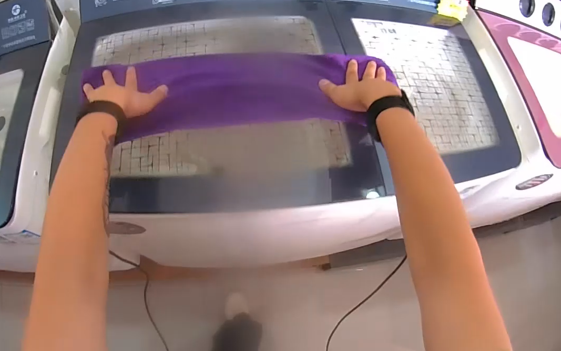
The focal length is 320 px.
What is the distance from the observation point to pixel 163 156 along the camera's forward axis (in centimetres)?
44.6

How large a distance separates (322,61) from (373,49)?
118mm

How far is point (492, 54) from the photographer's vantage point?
2.005 ft

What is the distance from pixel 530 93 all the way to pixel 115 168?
0.84 meters

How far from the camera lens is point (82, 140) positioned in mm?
283

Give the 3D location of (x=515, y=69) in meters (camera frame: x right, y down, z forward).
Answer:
(0.550, -0.249, 0.571)

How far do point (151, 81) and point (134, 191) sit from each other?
0.18 meters

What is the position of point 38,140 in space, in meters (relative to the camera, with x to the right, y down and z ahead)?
(-0.448, -0.074, 0.476)

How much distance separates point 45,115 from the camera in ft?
1.65

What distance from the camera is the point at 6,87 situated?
49.1 centimetres

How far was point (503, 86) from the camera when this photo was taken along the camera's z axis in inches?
23.35

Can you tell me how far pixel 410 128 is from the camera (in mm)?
324

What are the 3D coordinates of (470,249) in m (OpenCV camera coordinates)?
(0.164, 0.060, 0.236)

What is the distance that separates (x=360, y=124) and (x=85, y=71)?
473mm

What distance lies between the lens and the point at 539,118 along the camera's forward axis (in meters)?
0.53

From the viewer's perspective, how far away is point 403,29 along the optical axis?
60.3 cm

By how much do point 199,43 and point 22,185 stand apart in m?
0.40
